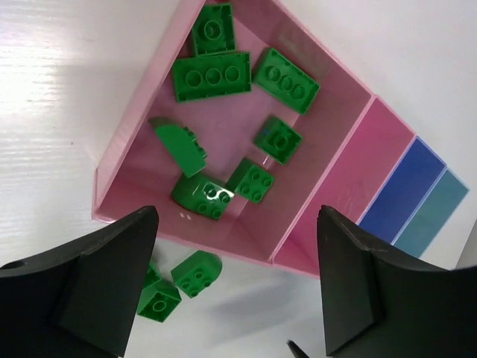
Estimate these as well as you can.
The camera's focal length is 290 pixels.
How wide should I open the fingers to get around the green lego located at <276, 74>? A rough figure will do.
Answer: 3 cm
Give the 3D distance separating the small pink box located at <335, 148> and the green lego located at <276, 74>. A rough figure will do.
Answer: 8 cm
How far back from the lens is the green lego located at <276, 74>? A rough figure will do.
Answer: 25 cm
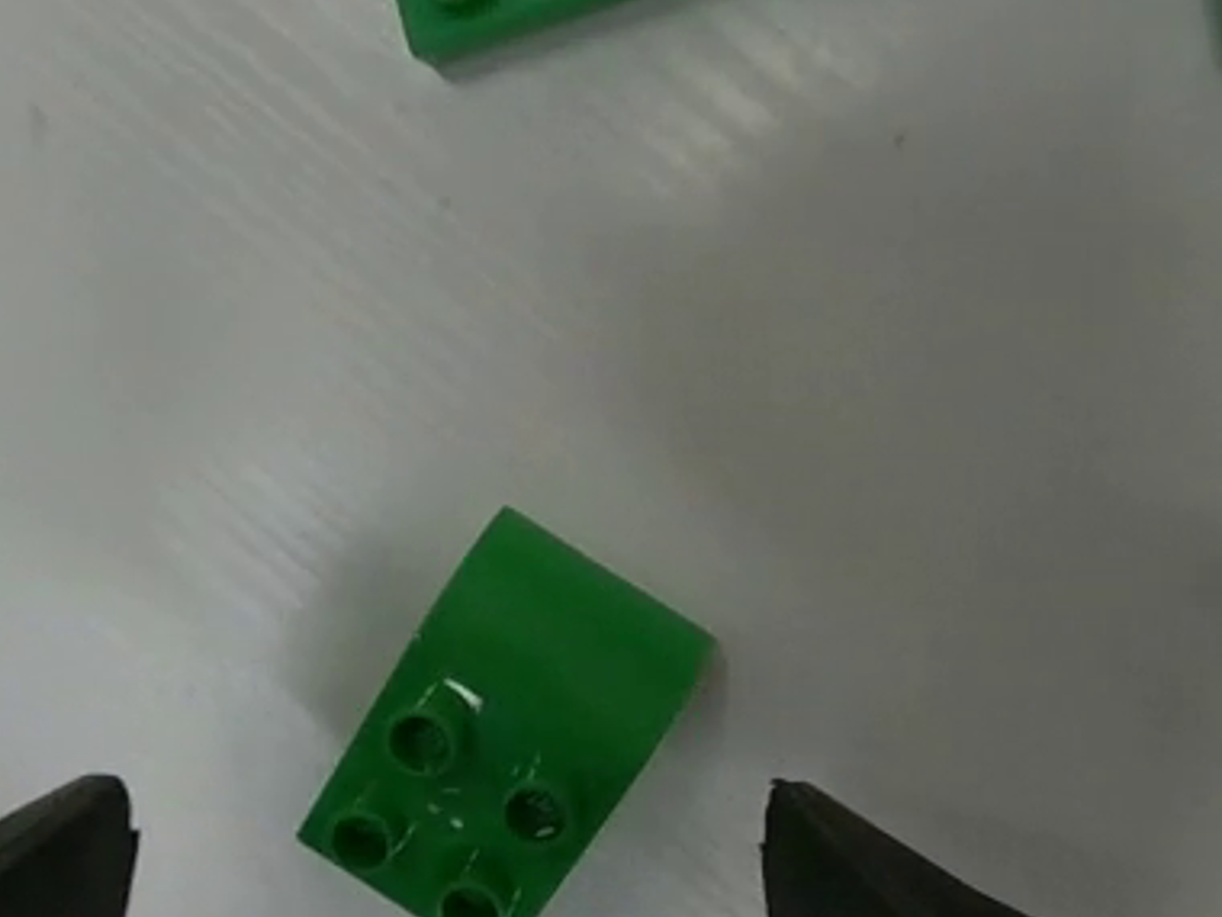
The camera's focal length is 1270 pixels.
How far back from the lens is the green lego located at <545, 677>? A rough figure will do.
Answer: 15 cm
